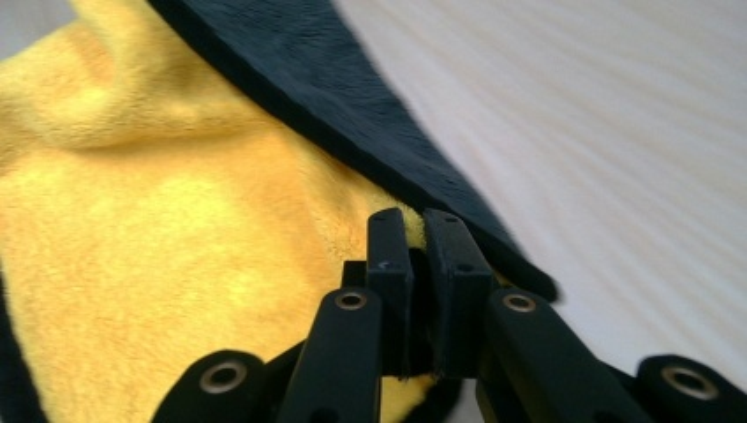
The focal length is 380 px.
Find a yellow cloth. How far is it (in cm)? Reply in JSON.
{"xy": [182, 215], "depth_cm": 14.7}
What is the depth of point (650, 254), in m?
0.147
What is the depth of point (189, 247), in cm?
13.6
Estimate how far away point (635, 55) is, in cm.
20.0
